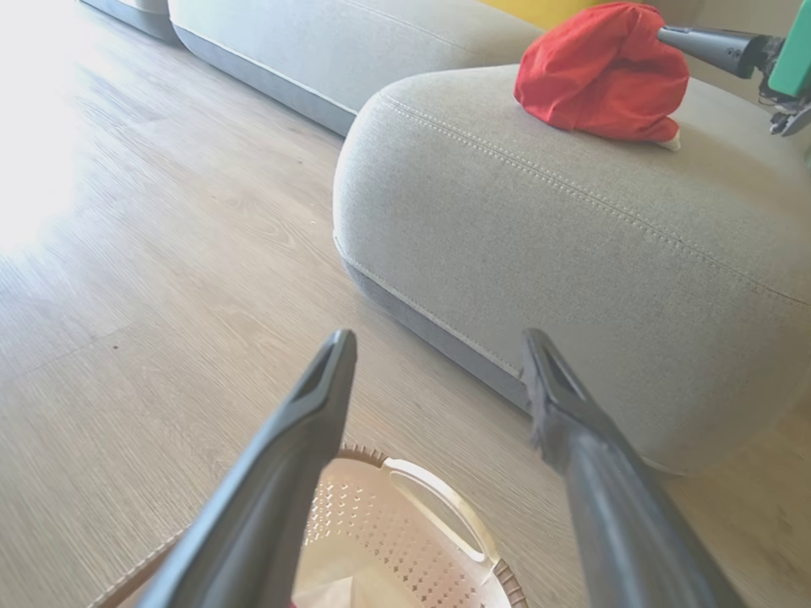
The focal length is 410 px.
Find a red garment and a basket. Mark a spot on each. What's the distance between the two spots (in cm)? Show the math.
Red garment: pixel (601, 78), depth ≈ 40.8 cm
Basket: pixel (398, 534), depth ≈ 36.8 cm
Gap in the image plane ≈ 47.5 cm
Depth gap = 40.8 - 36.8 = 4.0 cm
Distance = √(gap in the image plane² + depth gap²) = √(47.5² + 4.0²) = 47.7 cm
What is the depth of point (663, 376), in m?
0.390
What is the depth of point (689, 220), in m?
0.365
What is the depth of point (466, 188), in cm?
43.3
